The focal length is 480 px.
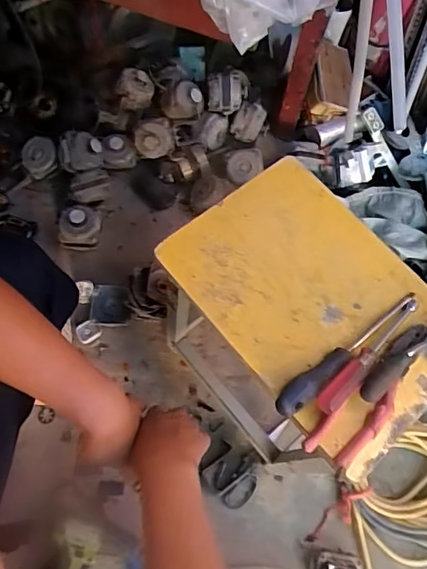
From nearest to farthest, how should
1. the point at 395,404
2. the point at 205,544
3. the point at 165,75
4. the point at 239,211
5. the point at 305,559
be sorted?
the point at 205,544, the point at 395,404, the point at 239,211, the point at 305,559, the point at 165,75

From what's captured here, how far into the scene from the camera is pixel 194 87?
1.010 meters

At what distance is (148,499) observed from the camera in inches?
17.92

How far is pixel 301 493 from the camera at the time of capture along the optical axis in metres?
0.901

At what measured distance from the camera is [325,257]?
588mm

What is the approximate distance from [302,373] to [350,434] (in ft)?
0.249

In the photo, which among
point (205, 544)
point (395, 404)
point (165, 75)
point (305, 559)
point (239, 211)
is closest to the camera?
point (205, 544)

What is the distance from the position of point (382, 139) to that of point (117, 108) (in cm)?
59.0

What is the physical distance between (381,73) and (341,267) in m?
0.848

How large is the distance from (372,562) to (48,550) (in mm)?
547

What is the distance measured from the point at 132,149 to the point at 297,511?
79.0cm

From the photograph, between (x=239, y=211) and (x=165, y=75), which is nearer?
(x=239, y=211)

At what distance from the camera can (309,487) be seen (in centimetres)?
90.1

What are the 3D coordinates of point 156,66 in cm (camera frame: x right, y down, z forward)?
(-12.4, -47.4, 102.5)

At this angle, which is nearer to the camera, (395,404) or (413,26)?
(395,404)

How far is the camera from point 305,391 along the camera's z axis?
1.641 ft

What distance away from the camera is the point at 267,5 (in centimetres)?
40.7

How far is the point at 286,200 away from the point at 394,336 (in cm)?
20.9

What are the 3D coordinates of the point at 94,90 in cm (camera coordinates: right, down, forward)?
(-25.8, -41.9, 102.4)

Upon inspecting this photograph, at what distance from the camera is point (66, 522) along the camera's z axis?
31.45 inches

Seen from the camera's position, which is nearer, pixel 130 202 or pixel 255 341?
pixel 255 341

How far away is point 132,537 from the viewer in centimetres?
81.9

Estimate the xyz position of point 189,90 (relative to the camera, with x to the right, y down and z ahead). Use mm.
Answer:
(-52, -414, 1007)
